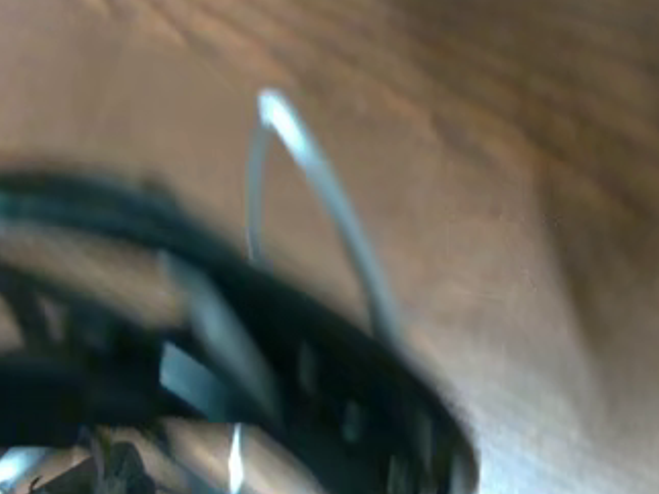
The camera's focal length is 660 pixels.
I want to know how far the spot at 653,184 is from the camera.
About 23.4 cm
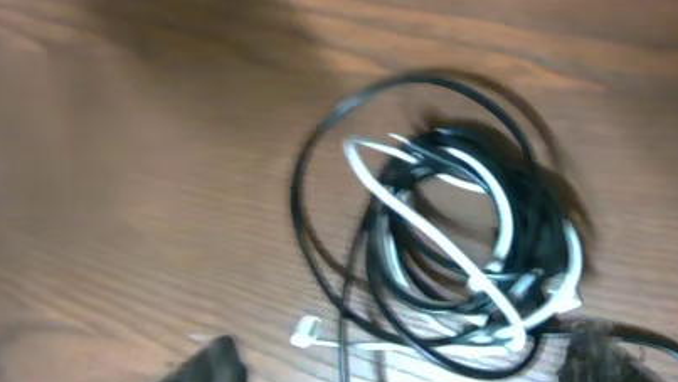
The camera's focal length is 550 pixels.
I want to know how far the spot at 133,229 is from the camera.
About 35.7 cm
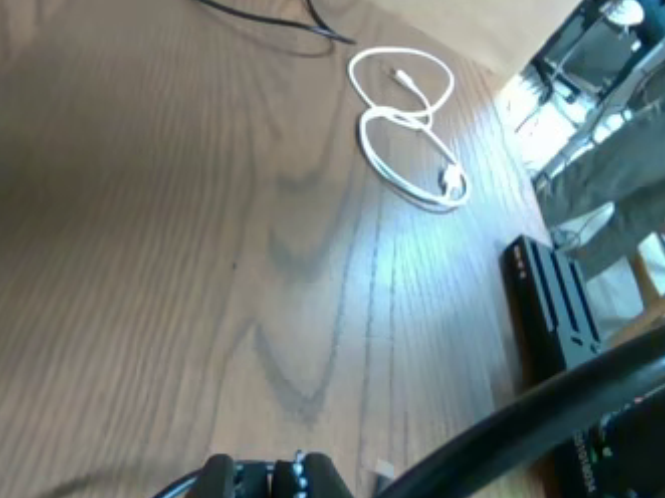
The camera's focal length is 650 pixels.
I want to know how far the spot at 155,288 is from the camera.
About 32.8 cm
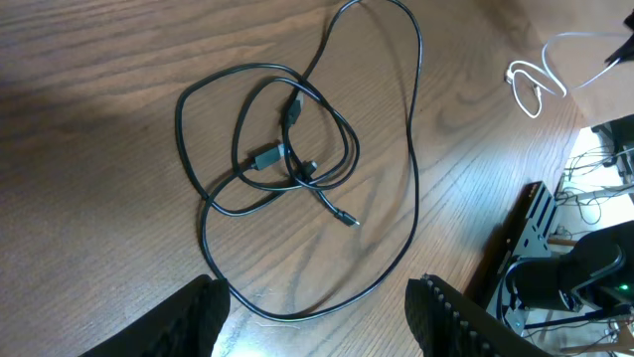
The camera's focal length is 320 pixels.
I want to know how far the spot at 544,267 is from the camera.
About 38.4 cm
